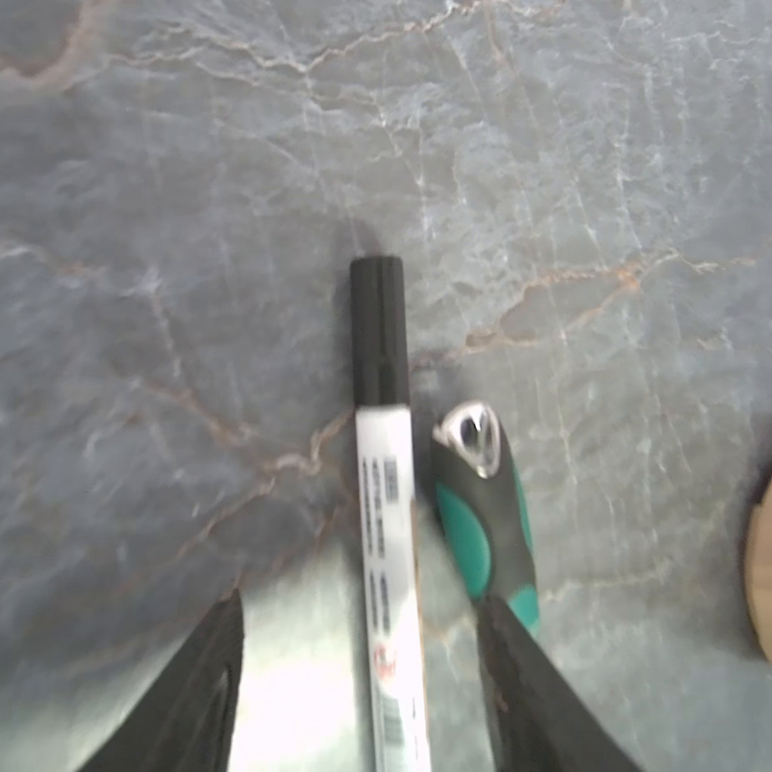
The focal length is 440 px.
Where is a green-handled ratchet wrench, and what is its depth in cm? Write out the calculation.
Pixel: (480, 500)
Endpoints: (444, 529), (527, 512)
Apparent size = sqrt((527 - 444)^2 + (529 - 512)^2) = 85 px
Real size: about 2.1 cm
Distance = focal length * real size / apparent size = 440 * 2.1 / 85 = 10.9 cm
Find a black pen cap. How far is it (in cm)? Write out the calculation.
Pixel: (377, 285)
Endpoints: (351, 332), (405, 329)
Apparent size = sqrt((405 - 351)^2 + (332 - 329)^2) = 54 px
Real size: about 1.3 cm
Distance = focal length * real size / apparent size = 440 * 1.3 / 54 = 10.6 cm
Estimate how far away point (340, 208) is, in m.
0.111
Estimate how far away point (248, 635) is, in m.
0.105
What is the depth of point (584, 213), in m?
0.142
